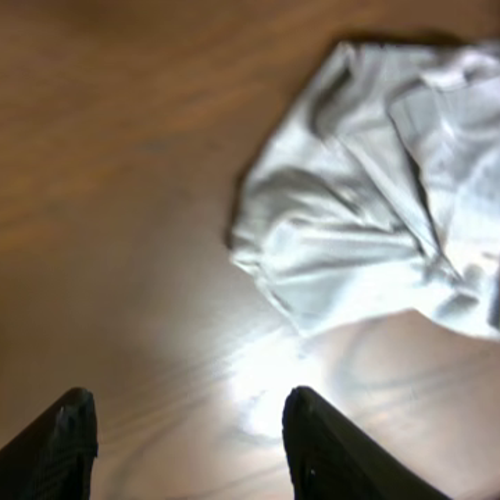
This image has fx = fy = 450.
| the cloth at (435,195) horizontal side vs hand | right |
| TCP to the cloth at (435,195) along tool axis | 0.232 meters |
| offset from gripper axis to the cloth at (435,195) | 0.173 meters right, 0.032 meters down |
